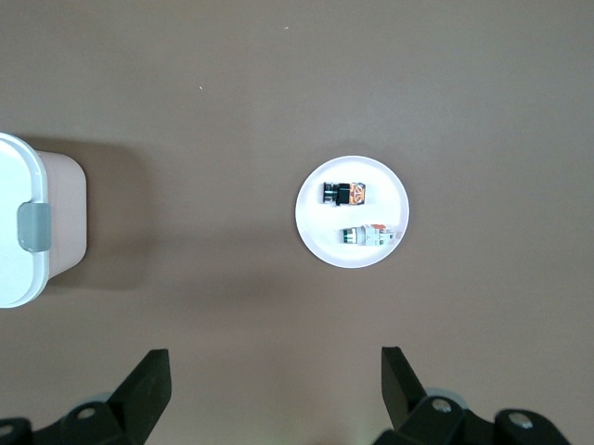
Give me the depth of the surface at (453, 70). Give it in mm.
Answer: Somewhere near 565 millimeters.
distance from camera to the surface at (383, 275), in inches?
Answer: The depth is 24.2 inches.
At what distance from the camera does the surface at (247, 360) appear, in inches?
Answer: I'd say 25.5 inches.
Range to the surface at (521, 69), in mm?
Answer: It's roughly 560 millimeters from the lens.
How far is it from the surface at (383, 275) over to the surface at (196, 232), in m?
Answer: They're about 0.331 meters apart.
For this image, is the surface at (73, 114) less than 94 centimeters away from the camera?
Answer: yes
